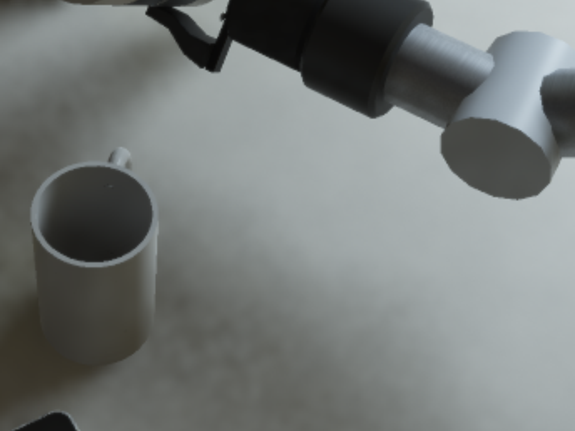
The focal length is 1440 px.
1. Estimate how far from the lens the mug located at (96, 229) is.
About 0.843 metres
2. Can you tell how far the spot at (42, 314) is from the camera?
About 0.832 metres
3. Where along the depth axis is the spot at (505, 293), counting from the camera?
About 0.902 metres
